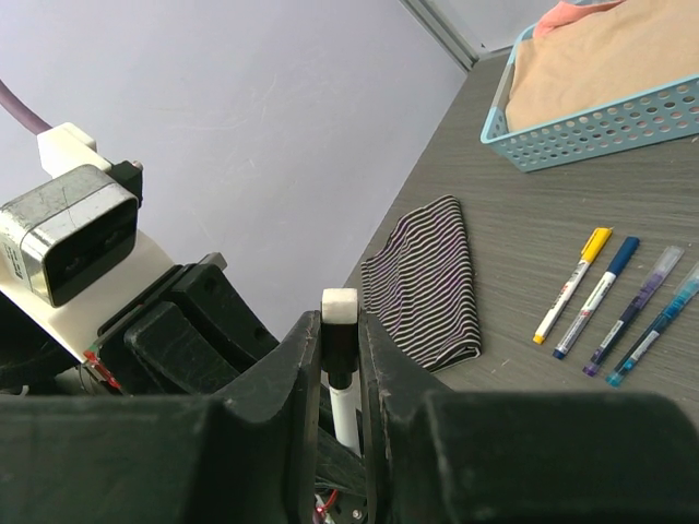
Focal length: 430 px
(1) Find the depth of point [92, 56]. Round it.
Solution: about 63 centimeters
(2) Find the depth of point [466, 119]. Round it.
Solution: about 77 centimeters
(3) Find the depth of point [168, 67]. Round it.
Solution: about 67 centimeters
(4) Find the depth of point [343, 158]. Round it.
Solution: about 83 centimeters
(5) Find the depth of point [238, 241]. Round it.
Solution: about 78 centimeters
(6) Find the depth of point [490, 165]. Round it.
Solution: about 66 centimeters
